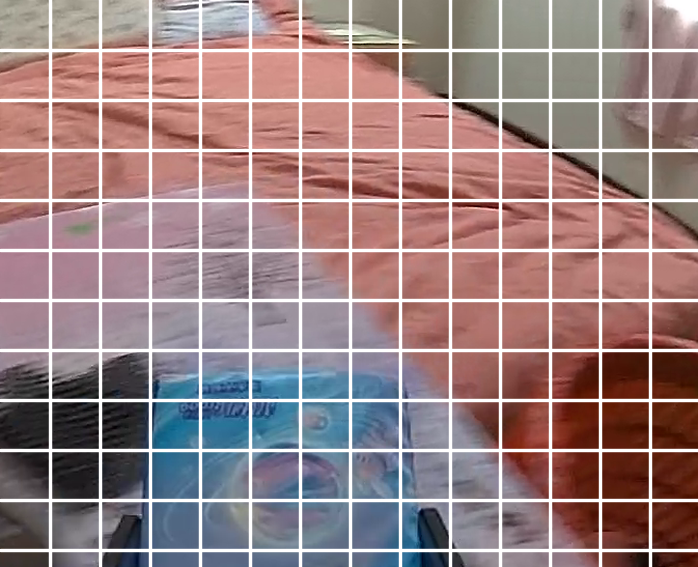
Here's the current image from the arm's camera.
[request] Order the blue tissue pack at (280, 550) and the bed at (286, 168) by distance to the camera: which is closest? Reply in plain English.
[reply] Out of the blue tissue pack at (280, 550) and the bed at (286, 168), closest to the camera is the blue tissue pack.
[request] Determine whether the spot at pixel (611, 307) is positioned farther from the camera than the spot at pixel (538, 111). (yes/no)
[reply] No
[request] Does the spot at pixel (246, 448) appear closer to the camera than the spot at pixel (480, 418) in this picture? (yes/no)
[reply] Yes
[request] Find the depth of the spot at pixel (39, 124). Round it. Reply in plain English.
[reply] The spot at pixel (39, 124) sits 127 centimetres from the camera.
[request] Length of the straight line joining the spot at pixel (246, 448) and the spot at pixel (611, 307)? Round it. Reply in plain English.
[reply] As the crow flies, the spot at pixel (246, 448) to the spot at pixel (611, 307) is 90 centimetres.
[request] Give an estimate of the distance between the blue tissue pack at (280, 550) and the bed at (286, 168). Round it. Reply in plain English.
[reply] The actual distance between the blue tissue pack at (280, 550) and the bed at (286, 168) is close to 112 centimetres.
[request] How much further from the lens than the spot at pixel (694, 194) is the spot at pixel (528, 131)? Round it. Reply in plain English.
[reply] The distance from the camera to the spot at pixel (528, 131) exceeds that to the spot at pixel (694, 194) by 61 centimetres.
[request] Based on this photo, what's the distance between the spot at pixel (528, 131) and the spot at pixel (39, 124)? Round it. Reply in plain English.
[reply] Straight-line distance, the spot at pixel (528, 131) to the spot at pixel (39, 124): 226 centimetres.
